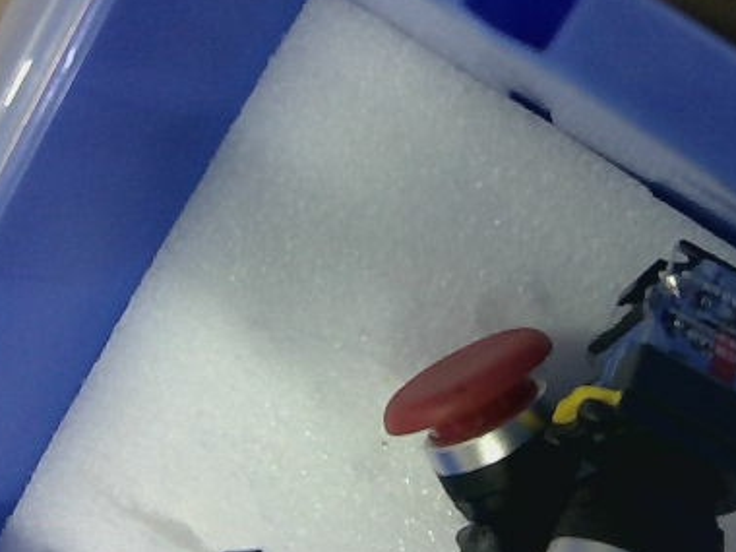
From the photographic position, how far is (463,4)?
0.091 meters

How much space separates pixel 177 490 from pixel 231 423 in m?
0.023

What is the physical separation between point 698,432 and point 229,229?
0.379 ft

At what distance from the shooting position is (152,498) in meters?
0.227

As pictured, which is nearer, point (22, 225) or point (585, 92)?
point (585, 92)

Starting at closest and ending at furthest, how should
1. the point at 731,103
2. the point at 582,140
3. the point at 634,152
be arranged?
the point at 731,103 → the point at 634,152 → the point at 582,140

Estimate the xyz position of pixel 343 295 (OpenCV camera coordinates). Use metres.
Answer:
(-0.005, 0.004, 0.209)

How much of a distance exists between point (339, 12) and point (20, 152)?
7.4 cm

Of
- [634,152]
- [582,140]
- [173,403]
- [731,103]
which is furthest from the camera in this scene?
[173,403]

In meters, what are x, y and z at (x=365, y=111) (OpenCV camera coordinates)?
(-0.001, -0.037, 0.203)

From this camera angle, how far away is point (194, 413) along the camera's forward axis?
0.728 ft

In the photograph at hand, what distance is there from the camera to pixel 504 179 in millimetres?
197

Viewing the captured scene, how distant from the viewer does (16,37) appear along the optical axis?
0.604 feet

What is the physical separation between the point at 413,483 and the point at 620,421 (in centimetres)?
6.8

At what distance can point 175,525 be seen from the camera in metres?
0.226

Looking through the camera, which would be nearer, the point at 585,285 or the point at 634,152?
the point at 634,152

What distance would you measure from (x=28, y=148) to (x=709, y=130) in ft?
0.454

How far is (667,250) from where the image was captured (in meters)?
0.191

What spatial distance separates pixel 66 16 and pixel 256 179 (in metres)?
0.055

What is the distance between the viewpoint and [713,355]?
16.1cm

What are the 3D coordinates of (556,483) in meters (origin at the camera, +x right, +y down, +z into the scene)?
(0.038, 0.041, 0.177)

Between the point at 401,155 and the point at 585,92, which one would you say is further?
the point at 401,155

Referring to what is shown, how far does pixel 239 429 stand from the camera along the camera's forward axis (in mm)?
220
